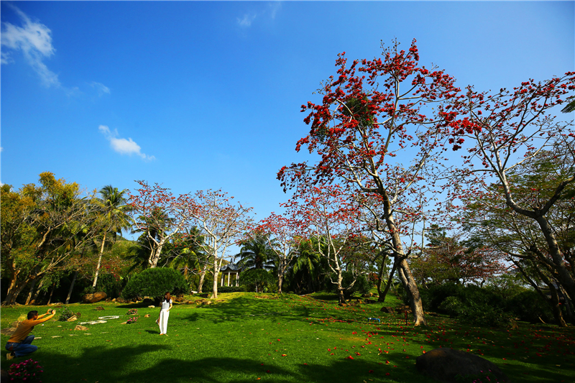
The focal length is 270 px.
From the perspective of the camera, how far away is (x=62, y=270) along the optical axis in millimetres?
24766

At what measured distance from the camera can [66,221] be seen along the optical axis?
75.7 ft

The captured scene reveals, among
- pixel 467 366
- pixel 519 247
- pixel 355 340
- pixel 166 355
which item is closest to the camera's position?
pixel 467 366

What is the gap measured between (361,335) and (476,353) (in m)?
3.95

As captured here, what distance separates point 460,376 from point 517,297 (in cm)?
2048

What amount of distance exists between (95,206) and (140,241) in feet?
39.1

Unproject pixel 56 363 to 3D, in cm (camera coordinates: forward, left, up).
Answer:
(651, 563, -418)

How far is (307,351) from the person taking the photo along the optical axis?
8375 millimetres

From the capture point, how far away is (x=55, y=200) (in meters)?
24.5

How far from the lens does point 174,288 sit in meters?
21.5

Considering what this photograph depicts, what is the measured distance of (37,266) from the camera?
23312mm

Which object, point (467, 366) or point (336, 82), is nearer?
point (467, 366)

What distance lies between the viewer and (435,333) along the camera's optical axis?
11492mm

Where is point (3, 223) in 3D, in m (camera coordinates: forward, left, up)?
(18.89, 20.04, -2.24)

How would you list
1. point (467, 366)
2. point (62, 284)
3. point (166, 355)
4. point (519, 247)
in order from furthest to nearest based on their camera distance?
point (62, 284) → point (519, 247) → point (166, 355) → point (467, 366)

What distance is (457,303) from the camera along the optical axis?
18.5 m

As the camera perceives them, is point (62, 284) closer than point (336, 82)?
No

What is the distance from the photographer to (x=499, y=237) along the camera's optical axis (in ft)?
59.8

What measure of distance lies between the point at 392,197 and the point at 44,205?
1079 inches

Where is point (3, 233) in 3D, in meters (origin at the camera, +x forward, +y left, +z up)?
(19.25, 20.48, -3.05)

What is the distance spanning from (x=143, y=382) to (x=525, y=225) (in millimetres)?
21357

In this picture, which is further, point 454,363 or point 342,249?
point 342,249

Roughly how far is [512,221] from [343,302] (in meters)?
14.2
